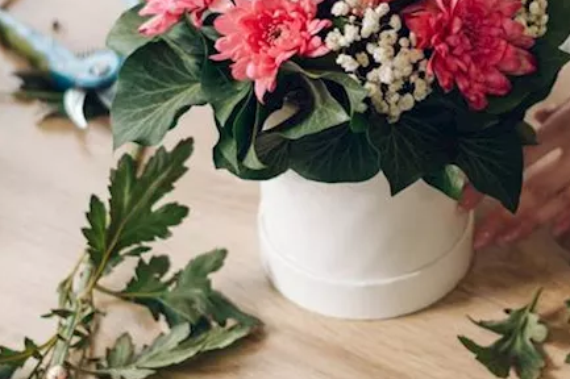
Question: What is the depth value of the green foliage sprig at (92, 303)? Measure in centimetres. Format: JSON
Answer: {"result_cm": 150.8}

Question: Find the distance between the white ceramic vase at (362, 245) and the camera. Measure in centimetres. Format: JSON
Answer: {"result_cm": 147.2}

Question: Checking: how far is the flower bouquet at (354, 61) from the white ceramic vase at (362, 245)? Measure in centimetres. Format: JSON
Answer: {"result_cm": 16.4}

